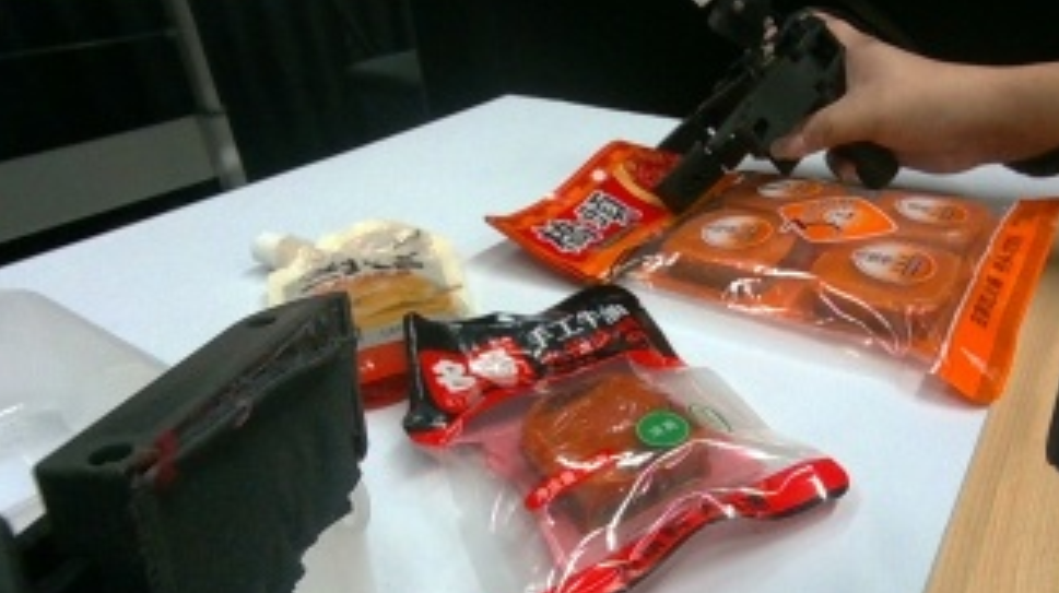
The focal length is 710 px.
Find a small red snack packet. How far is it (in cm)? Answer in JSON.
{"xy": [618, 453], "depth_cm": 22.0}
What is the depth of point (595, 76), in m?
1.452
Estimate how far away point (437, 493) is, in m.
0.239
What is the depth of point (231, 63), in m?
2.101
